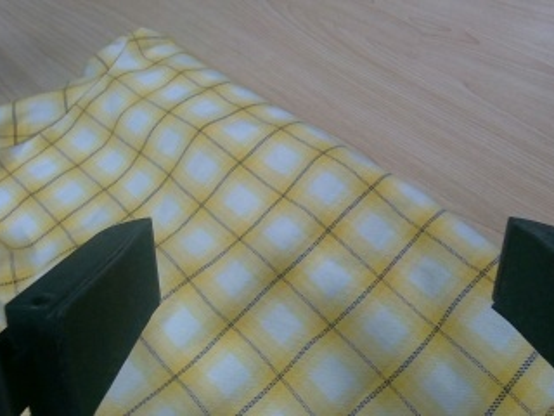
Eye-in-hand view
Operator: Depth check: which is nearer the camera, the point at (296, 196) or the point at (523, 295)?
Robot: The point at (523, 295).
Operator: Depth of the point at (483, 47) from the viewer?
Robot: 275 mm.
Operator: Which is the far one, the point at (70, 241) or the point at (490, 383)?
Robot: The point at (70, 241).
Operator: Please determine how far apart the point at (296, 196) and the point at (530, 141) are.
Robot: 153 mm.
Operator: How far is it from the point at (163, 226) over to the point at (490, 383)?
Robot: 156 mm.
